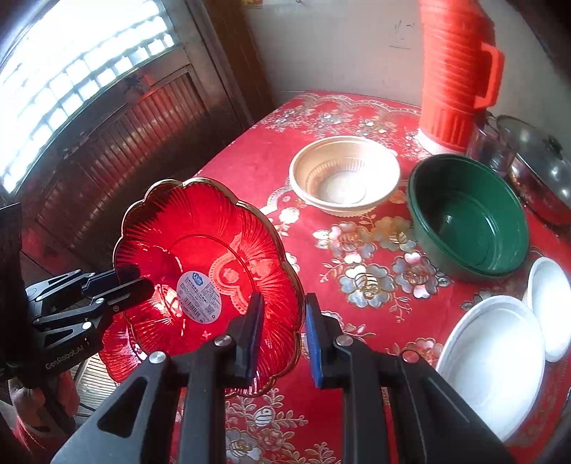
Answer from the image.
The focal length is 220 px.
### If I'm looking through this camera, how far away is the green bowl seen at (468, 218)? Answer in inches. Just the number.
8.9

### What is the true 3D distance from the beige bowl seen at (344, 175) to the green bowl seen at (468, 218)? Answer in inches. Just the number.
7.9

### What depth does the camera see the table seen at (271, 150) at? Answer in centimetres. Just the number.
40.8

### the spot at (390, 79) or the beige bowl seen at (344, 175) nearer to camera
beige bowl seen at (344, 175)

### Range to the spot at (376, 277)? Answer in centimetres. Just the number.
22.7

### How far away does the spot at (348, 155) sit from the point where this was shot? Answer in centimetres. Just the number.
31.3

